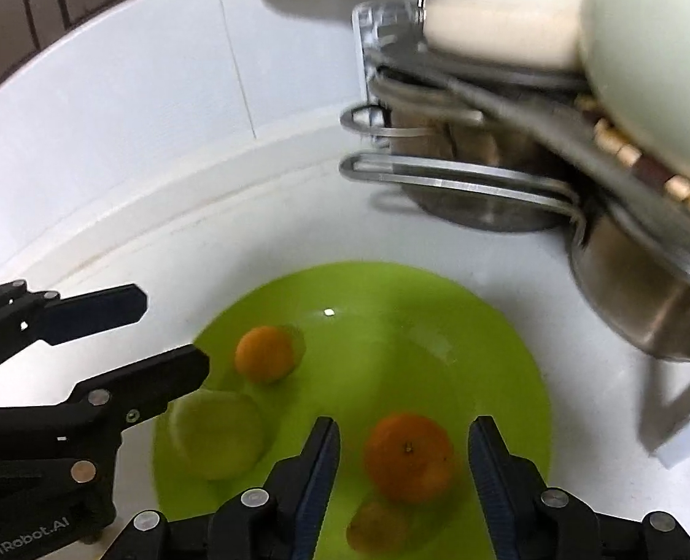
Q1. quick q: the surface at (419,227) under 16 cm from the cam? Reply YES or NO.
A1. NO.

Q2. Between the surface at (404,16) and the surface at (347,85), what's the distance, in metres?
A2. 0.102 m.

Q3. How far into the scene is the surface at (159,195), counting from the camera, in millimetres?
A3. 374 mm.

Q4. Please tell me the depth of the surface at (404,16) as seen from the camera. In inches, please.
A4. 11.9 in.

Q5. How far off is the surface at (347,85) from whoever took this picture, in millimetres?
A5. 380 mm.

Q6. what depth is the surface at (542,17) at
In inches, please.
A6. 6.5 in.

